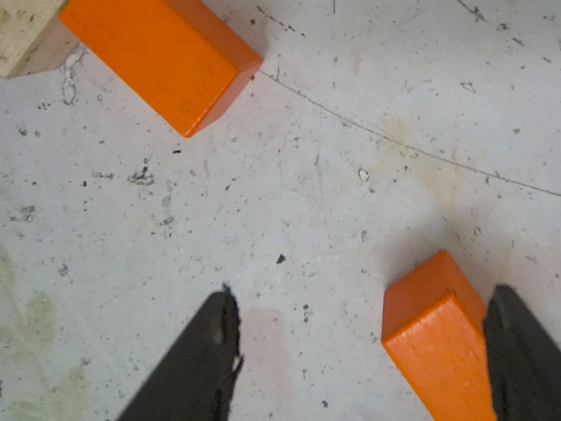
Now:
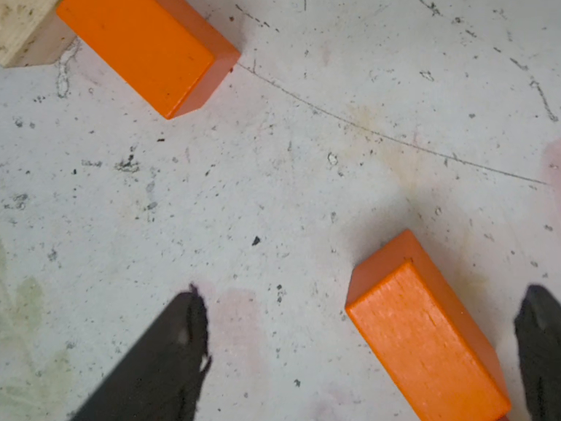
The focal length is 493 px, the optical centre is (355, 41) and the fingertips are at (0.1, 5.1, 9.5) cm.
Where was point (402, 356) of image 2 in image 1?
[443, 392]
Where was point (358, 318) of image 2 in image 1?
[395, 351]
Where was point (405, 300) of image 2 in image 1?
[447, 336]
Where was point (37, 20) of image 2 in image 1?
[39, 28]
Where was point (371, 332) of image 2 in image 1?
[410, 366]
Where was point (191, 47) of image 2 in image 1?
[211, 59]
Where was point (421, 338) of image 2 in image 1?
[464, 375]
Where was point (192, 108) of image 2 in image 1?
[211, 120]
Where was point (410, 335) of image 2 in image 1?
[452, 371]
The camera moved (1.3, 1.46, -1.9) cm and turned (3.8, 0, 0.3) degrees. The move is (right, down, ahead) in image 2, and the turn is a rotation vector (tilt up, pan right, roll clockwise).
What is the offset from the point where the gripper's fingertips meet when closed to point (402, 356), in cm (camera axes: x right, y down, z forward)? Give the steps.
Match in image 1: (443, 392)
Lens distortion: small
With the camera's turn undone = (443, 392) rotated by (-3.8, 0, -0.3) degrees = (450, 443)
Shift in y = 443 - 356 = 87 px
Pixels from centre = 443 - 41 = 402 px
Depth = (focal length * move down - pixels from centre * move ahead) / shift = (493 * 1.46 - 402 * (-1.9)) / 87 = (719.78 - (-763.8)) / 87 = 1483.58 / 87 = 17.1 cm
Right of the camera ~ 1.6 cm
Down from the camera ~ 10.3 cm
Offset = (right, down, depth) - fingertips = (1.6, 10.3, 17.1) - (0.1, 5.1, 9.5) = (1.5, 5.2, 7.6) cm
Would closing now pinch that exact spot? no
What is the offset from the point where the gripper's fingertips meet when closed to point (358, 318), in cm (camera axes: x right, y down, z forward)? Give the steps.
Match in image 1: (395, 351)
Lens distortion: small
With the camera's turn undone = (395, 351) rotated by (-3.8, 0, -0.3) degrees = (399, 398)
Shift in y = 398 - 318 = 80 px
Pixels from centre = 398 - 41 = 357 px
Depth = (focal length * move down - pixels from centre * move ahead) / shift = (493 * 1.46 - 357 * (-1.9)) / 80 = (719.78 - (-678.3)) / 80 = 1398.08 / 80 = 17.5 cm
Right of the camera ~ 0.1 cm
Down from the camera ~ 9.2 cm
Offset = (right, down, depth) - fingertips = (0.1, 9.2, 17.5) - (0.1, 5.1, 9.5) = (0.0, 4.1, 8.0) cm
Would closing now pinch that exact spot? no
